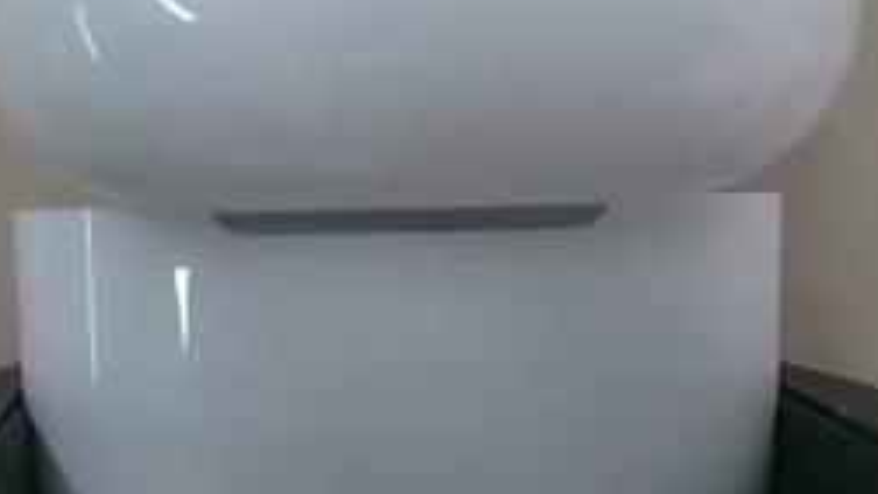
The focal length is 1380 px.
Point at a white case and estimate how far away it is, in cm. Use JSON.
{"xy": [397, 317], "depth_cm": 8.4}
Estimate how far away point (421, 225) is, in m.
0.083
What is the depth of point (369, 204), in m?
0.079
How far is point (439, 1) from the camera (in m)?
0.070
